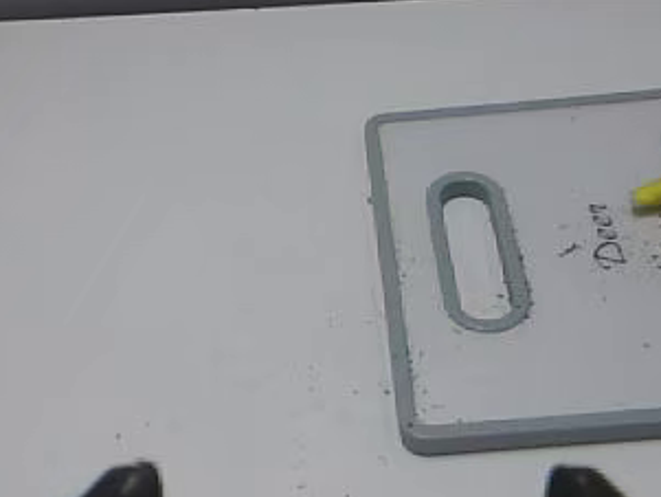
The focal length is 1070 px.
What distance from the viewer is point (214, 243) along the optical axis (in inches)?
21.84

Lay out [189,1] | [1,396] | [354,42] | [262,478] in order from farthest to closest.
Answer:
[189,1] → [354,42] → [1,396] → [262,478]

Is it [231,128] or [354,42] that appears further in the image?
[354,42]

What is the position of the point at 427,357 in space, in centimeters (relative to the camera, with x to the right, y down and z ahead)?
(4.3, 4.9, 48.3)

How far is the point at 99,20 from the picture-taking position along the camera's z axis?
2.347 feet

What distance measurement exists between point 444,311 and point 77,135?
25.5 centimetres

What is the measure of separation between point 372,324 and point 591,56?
246mm

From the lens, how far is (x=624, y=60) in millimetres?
642

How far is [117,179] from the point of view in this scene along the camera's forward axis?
0.597m

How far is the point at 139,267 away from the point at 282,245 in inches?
2.88

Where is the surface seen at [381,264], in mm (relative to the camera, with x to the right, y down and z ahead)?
(25, 8, 529)

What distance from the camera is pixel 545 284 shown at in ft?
1.670

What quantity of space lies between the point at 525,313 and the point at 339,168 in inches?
5.78

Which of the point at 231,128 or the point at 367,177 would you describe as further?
the point at 231,128

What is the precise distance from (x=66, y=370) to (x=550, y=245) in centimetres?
23.9

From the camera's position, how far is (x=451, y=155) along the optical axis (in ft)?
1.915

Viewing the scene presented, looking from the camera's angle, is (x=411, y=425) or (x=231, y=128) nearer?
(x=411, y=425)

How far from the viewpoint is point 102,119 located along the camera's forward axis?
2.091ft

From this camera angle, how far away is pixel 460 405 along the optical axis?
46.2 centimetres

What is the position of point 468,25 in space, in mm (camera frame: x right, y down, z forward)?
(87, -140, 681)

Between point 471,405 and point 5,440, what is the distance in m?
0.204

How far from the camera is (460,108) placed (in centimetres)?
61.3

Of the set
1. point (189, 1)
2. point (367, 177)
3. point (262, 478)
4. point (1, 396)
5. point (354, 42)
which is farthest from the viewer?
point (189, 1)
